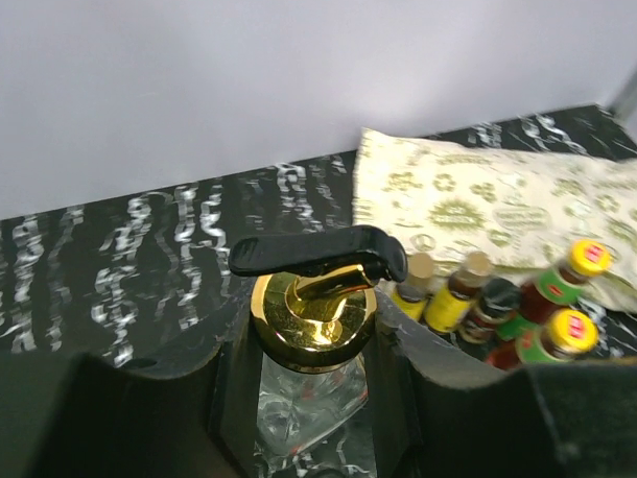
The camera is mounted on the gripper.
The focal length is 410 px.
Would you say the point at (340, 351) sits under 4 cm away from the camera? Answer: no
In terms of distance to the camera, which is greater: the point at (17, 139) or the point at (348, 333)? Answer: the point at (17, 139)
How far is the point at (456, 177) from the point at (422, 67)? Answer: 16.6 cm
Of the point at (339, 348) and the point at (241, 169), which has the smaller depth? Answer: the point at (339, 348)
